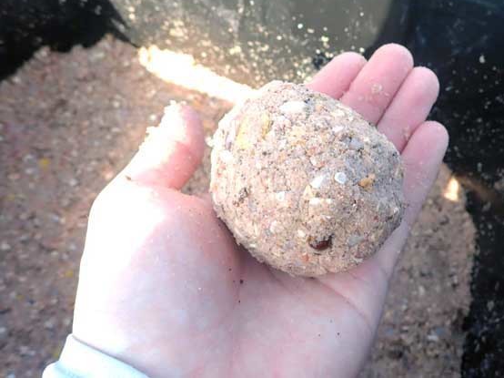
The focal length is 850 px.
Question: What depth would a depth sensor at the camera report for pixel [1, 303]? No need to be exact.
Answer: around 14 in

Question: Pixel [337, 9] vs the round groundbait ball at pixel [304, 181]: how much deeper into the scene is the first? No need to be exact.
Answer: around 5 in

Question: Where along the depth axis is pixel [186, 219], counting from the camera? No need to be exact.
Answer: around 11 in

